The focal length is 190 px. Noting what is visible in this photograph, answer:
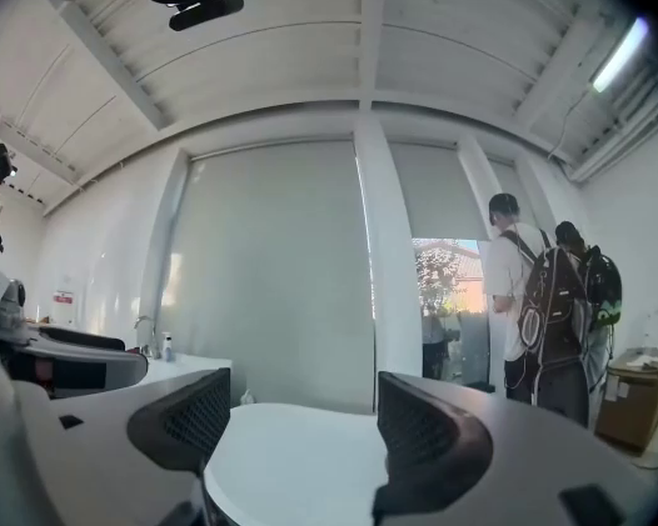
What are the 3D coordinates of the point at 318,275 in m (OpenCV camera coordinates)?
(-0.065, 0.077, 1.176)

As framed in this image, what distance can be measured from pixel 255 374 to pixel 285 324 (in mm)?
367

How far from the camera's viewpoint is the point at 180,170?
1.368 metres

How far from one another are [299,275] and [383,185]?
807 millimetres

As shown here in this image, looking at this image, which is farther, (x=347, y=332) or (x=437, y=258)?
(x=437, y=258)

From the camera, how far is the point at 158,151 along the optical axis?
1350 mm

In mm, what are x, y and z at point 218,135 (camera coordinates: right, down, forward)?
(-940, -1167, 1366)

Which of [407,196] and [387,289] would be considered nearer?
[387,289]

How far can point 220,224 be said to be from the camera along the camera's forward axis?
4.165 feet

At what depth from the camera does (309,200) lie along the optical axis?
133.7 centimetres

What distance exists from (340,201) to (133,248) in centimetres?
165.2

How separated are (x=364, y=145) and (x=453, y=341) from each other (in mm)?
1593

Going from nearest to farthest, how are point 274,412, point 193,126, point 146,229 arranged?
point 274,412 → point 146,229 → point 193,126

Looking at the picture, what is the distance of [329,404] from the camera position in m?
0.951

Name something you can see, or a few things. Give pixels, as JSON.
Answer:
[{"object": "bathtub", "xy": [295, 471]}]

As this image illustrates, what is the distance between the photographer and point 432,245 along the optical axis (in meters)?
1.306

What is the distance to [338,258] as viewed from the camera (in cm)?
121.4

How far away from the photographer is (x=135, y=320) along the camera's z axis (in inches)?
34.43
